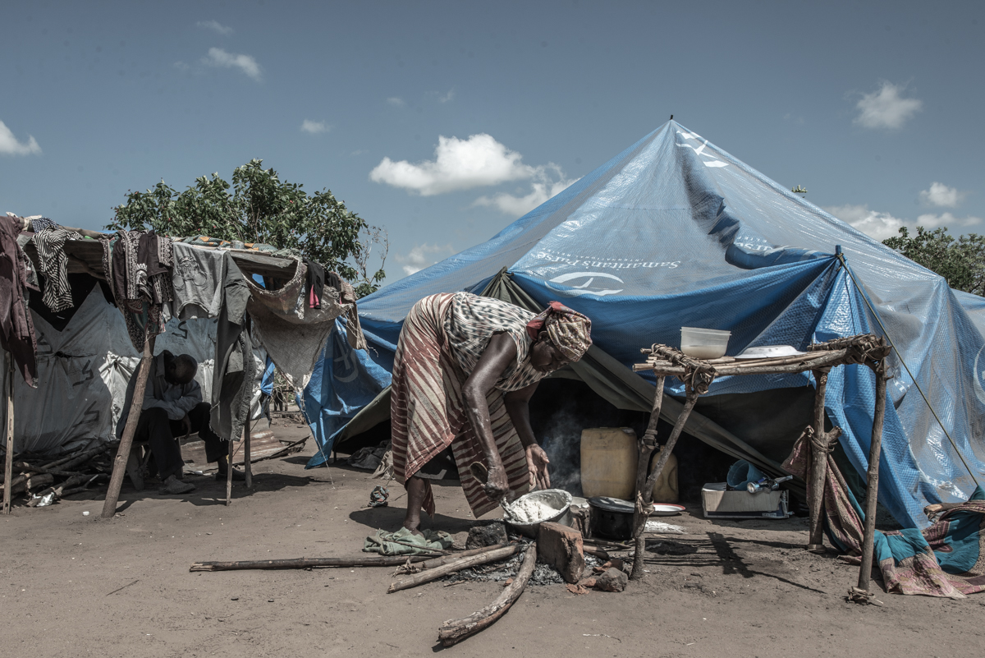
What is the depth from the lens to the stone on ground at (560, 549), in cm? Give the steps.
Edges: (568, 526), (568, 582)
Actual size across the view ~ 26.8 cm
Apparent size = 582 - 526 = 56 px
Focal length ~ 640 px
Distance = focal length * actual size / apparent size = 640 * 26.8 / 56 = 306.3 cm
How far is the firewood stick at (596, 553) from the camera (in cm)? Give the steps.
Edges: (582, 546), (609, 556)
Actual size across the view ~ 15.6 cm
Apparent size = sqrt((609 - 582)**2 + (556 - 546)**2) = 29 px
Distance = focal length * actual size / apparent size = 640 * 15.6 / 29 = 344.3 cm
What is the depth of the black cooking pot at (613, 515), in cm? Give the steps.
Edges: (589, 503), (634, 503)
Actual size across the view ~ 27.1 cm
Apparent size = 634 - 589 = 45 px
Distance = focal length * actual size / apparent size = 640 * 27.1 / 45 = 385.4 cm
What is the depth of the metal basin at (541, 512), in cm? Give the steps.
Edges: (513, 528), (567, 491)
Actual size across the view ~ 35.9 cm
Apparent size = sqrt((567 - 513)**2 + (528 - 491)**2) = 65 px
Distance = focal length * actual size / apparent size = 640 * 35.9 / 65 = 353.5 cm
